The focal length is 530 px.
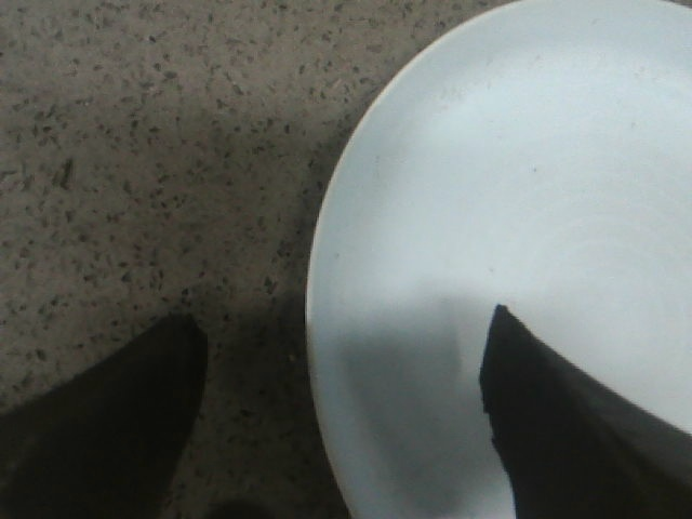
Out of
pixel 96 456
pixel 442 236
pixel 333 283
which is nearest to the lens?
pixel 96 456

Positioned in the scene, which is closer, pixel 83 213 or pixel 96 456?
pixel 96 456

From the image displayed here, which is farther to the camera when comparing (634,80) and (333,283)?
(634,80)

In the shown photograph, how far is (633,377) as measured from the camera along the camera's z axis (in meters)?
0.154

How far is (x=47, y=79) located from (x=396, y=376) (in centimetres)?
12.3

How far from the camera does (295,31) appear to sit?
159 mm

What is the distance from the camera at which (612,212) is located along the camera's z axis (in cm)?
16.5

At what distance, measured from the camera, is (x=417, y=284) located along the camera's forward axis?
14.8 cm

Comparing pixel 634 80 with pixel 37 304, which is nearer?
pixel 37 304

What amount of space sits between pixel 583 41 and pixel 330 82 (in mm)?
76

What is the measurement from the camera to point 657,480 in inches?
2.52

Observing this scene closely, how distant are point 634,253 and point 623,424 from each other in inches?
4.06

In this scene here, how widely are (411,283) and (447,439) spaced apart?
42mm

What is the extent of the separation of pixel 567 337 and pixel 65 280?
0.136m

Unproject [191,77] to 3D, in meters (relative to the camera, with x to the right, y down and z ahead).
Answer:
(-0.044, -0.045, 0.151)

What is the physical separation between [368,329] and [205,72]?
8.5 centimetres

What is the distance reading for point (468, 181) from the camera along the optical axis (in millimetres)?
156

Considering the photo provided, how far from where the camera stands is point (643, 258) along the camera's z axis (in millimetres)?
163

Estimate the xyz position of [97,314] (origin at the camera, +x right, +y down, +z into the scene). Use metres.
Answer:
(-0.062, 0.020, 0.134)

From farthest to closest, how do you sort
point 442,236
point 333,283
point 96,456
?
point 442,236 → point 333,283 → point 96,456

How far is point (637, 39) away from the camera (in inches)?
6.30

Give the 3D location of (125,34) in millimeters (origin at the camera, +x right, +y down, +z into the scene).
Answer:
(-62, -57, 150)

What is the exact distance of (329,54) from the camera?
159 mm
